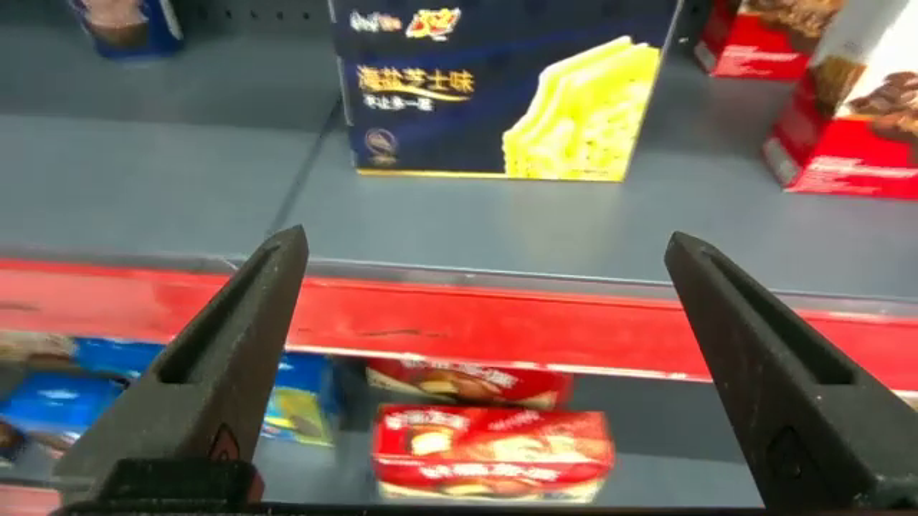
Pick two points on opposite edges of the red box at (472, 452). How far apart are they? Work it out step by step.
Actual span: about 26.2 cm
Endpoints: (373, 449), (612, 458)
Span in the image = sqrt((612 - 373)^2 + (458 - 449)^2) = 239 px
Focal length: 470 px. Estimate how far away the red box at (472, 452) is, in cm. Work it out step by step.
Distance from the camera = focal length * actual span / span in the image = 470 * 26.2 / 239 = 51.5 cm
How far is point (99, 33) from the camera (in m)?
0.360
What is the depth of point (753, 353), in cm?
8.6
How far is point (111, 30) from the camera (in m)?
0.360
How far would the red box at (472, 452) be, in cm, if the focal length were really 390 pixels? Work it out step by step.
Distance from the camera = focal length * actual span / span in the image = 390 * 26.2 / 239 = 42.8 cm
